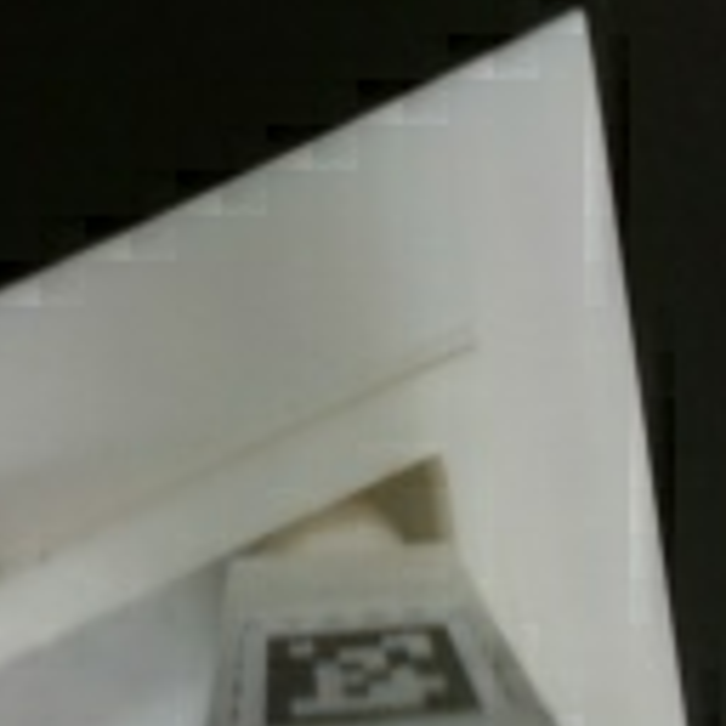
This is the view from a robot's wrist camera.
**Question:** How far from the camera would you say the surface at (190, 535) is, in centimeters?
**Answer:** It's 12.3cm away.

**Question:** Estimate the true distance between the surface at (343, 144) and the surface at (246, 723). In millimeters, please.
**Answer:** It's about 57mm.

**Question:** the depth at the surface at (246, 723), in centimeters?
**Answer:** I'd estimate 7.5cm.

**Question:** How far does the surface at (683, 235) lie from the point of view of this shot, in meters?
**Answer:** Estimated at 0.150m.

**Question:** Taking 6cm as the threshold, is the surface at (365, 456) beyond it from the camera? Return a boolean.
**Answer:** true

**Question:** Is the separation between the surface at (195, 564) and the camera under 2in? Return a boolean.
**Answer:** false

